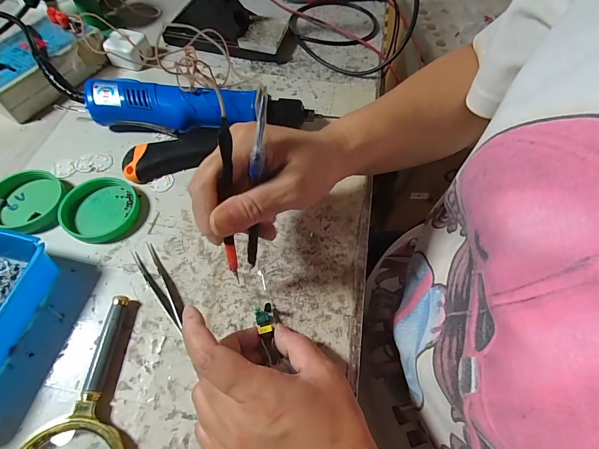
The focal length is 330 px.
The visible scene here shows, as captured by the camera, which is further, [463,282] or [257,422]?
[463,282]

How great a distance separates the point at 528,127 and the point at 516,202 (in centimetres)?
4.4

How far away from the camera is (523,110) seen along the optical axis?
7.55 inches

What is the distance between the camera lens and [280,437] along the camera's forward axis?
17.0cm

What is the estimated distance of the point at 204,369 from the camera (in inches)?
7.12

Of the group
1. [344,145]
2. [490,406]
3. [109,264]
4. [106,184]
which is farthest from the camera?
[106,184]

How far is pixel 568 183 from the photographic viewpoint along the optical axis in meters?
0.156

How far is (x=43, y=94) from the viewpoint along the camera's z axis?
35.4 centimetres

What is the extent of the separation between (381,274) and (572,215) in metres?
0.259

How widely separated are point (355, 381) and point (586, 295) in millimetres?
153

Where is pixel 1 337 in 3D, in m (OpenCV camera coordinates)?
(-0.217, 0.083, 0.239)

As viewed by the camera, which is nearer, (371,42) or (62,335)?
(62,335)

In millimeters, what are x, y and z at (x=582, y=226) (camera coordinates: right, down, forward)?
(126, 1, 145)

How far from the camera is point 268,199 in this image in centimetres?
19.7

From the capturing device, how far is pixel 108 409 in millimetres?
223

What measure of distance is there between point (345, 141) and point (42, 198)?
0.285 metres

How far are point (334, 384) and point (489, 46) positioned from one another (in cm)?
26.6

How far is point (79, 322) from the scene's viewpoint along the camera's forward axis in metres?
0.254

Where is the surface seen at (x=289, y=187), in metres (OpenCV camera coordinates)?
(-0.006, -0.022, 0.198)

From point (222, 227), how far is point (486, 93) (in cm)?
23.6

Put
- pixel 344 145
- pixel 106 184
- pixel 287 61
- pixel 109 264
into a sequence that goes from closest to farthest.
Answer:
pixel 344 145 < pixel 109 264 < pixel 106 184 < pixel 287 61

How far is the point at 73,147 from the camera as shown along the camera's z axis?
1.135 ft

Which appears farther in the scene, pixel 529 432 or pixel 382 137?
pixel 382 137
